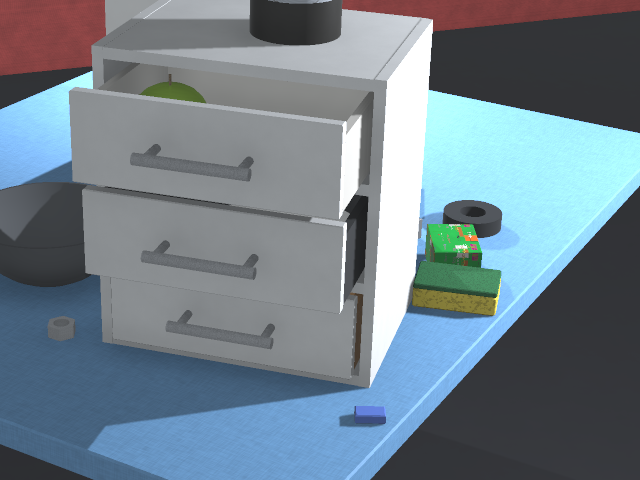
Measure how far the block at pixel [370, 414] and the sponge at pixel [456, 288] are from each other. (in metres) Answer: Roughly 0.25 m.
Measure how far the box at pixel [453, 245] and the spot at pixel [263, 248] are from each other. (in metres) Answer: Roughly 0.37 m.
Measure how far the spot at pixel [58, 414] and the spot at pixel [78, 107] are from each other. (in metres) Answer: Roughly 0.29 m.
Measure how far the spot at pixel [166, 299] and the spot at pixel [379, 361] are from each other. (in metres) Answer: Roughly 0.22 m.
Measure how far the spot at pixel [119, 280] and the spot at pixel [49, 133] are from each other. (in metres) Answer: Roughly 0.63 m.
